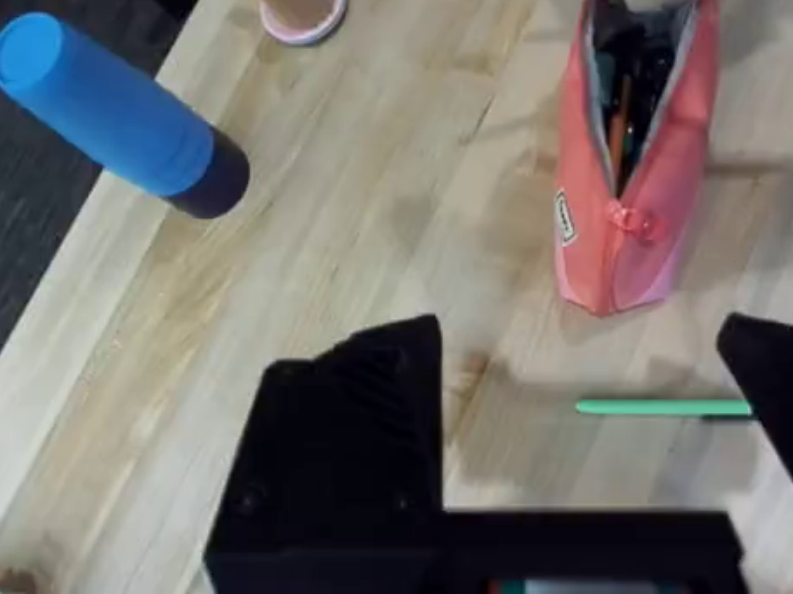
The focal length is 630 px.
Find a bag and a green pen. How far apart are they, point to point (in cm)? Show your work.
Bag: pixel (641, 66), depth ≈ 46.4 cm
Green pen: pixel (590, 405), depth ≈ 44.5 cm
Offset across the image ≈ 24.8 cm
Depth offset = 46.4 - 44.5 = 1.9 cm
Total distance = √(offset across the image² + depth offset²) = √(24.8² + 1.9²) = 24.9 cm
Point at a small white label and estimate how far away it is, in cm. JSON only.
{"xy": [564, 217], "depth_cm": 43.5}
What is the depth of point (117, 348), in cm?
54.6
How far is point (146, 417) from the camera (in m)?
0.525
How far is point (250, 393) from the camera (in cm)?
50.9
